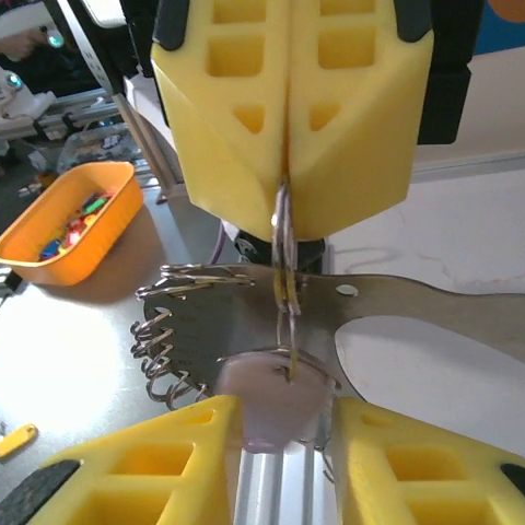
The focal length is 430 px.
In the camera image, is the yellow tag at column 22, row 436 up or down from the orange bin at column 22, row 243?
Down.
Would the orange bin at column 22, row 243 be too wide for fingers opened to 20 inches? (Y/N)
N.
